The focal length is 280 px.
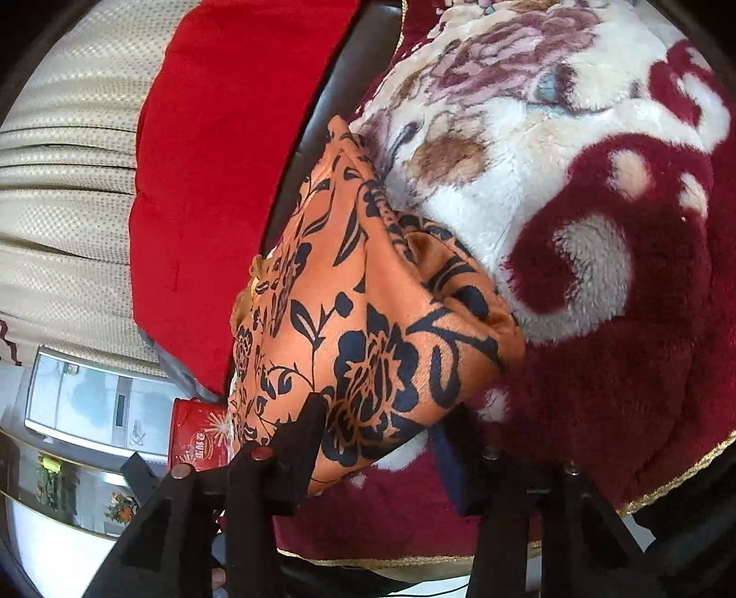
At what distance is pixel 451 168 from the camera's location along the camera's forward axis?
12.5cm

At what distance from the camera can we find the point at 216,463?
703mm

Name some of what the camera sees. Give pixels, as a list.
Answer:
- fabric [368, 331]

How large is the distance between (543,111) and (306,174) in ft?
1.433

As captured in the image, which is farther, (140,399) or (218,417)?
(140,399)

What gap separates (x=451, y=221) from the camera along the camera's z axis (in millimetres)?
123

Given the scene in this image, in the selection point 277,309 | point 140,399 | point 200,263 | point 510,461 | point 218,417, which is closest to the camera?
point 510,461

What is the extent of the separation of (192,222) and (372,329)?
67.2cm

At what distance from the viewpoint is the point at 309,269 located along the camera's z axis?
0.173 meters

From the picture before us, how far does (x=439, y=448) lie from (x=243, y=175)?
573 mm

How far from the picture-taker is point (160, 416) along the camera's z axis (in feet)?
3.915

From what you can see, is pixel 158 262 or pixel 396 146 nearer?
pixel 396 146

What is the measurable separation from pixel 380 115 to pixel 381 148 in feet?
0.221

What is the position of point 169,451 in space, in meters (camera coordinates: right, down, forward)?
(-0.632, 0.413, 0.642)

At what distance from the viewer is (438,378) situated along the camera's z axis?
2.99 inches

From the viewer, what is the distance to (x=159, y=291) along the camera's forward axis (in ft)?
2.430

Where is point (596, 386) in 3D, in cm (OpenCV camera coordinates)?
(7.0, 2.1, 6.5)

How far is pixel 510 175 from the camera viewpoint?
9.4 centimetres
